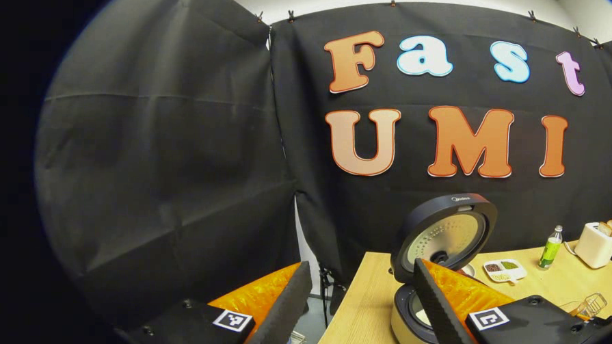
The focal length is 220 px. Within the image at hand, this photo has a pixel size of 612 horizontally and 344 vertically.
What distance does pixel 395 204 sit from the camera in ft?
2.90

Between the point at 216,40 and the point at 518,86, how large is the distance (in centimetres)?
126.1

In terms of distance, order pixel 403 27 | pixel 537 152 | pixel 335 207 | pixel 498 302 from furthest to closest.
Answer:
pixel 335 207, pixel 403 27, pixel 537 152, pixel 498 302

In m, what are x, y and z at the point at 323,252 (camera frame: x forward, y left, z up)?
(1.140, -0.076, -0.503)

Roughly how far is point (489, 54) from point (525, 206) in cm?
79.1

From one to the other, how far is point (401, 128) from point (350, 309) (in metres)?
0.78

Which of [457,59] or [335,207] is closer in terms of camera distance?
[457,59]

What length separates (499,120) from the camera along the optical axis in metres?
0.58

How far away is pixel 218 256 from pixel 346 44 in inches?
43.46

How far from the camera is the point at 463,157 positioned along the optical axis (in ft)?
2.26

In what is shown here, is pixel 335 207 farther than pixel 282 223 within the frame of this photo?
Yes

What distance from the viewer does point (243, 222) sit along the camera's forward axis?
0.76 meters

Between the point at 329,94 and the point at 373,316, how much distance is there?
986 millimetres

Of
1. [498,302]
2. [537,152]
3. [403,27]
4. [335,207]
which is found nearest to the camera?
[498,302]

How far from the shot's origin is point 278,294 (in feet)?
0.36

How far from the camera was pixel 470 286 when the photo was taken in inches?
3.13

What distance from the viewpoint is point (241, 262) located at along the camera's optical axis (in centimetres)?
71.7

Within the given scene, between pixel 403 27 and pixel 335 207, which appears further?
pixel 335 207

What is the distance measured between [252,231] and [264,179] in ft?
0.83

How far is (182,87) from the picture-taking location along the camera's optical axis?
0.56 m

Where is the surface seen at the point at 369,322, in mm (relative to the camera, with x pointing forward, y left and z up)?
(458, -143, -483)

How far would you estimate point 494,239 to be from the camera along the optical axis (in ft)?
2.14

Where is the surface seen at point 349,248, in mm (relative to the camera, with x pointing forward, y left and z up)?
(1092, -218, -469)
